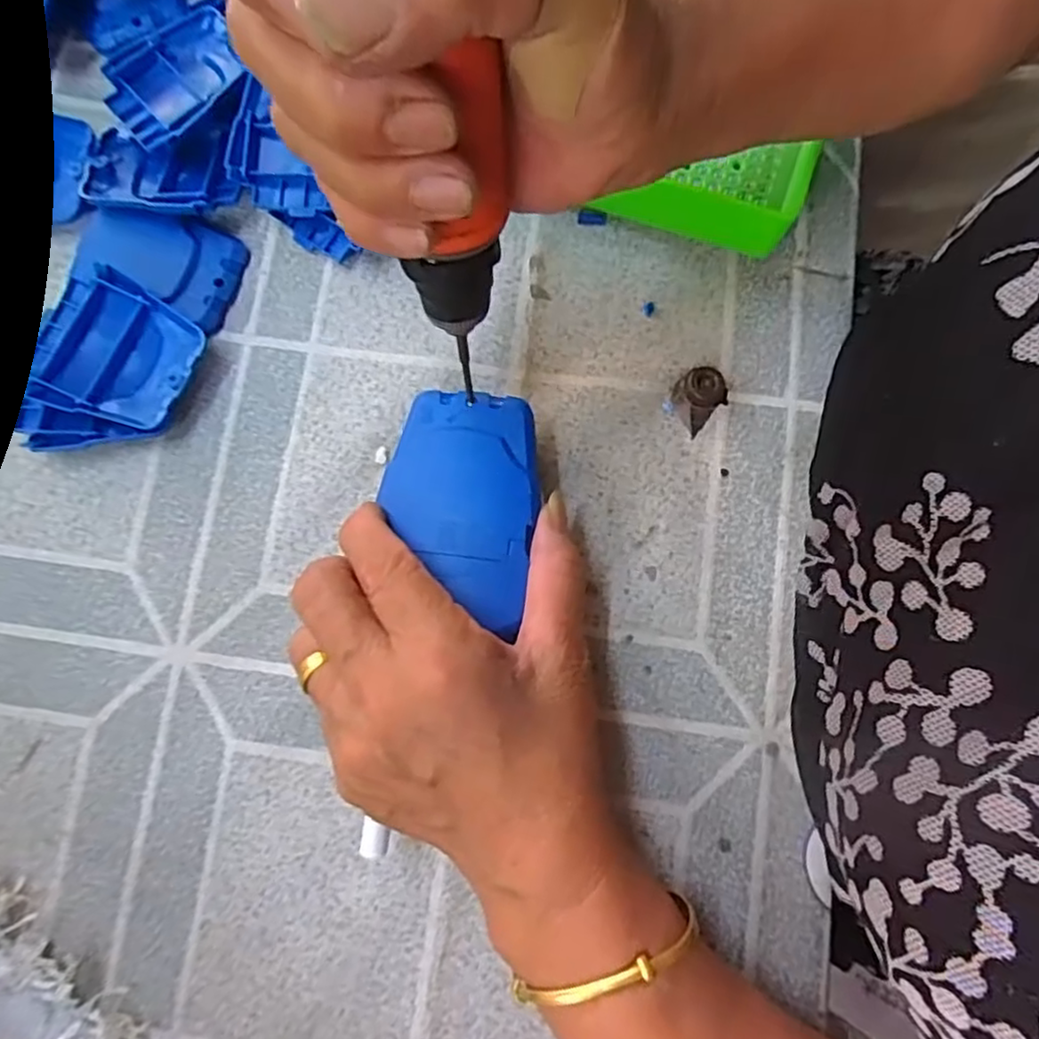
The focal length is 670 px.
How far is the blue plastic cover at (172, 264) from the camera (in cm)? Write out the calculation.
Opposite edges: (87, 223), (238, 293)
Actual span ≈ 7.1 cm
Apparent span = √((238 - 87)² + (293 - 223)²) = 166 px
Depth = focal length · actual span / apparent span = 670 · 7.1 / 166 = 28.7 cm
